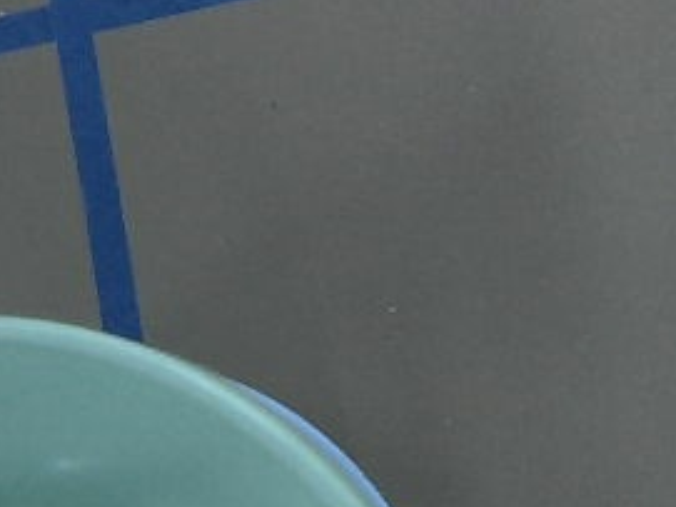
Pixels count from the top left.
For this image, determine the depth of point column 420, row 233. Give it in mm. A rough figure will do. ~285 millimetres.
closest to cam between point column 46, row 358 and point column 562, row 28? Point column 46, row 358.
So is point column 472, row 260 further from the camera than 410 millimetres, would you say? No.
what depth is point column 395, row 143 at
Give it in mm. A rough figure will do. ~286 millimetres.
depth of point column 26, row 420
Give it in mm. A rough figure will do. ~198 millimetres.
